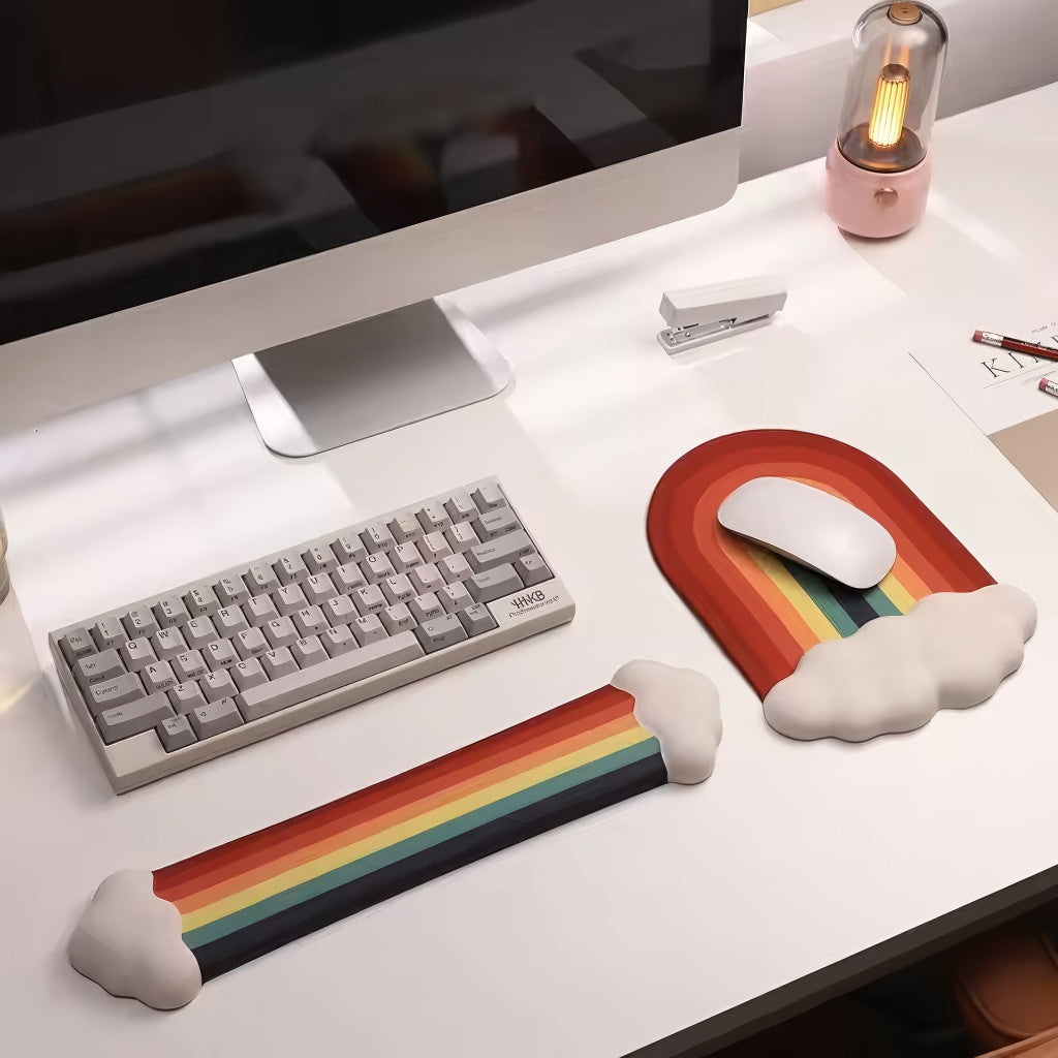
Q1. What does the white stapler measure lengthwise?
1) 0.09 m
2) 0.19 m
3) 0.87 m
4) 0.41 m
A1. 1

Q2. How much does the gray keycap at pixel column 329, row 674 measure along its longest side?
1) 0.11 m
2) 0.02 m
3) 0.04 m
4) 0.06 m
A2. 1

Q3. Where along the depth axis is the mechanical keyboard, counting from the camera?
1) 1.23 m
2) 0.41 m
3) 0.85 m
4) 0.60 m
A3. 1

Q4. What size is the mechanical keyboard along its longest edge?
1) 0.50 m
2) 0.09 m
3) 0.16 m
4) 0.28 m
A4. 4

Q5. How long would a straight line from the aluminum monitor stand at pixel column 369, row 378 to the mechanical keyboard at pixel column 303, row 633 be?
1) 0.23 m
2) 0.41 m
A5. 1

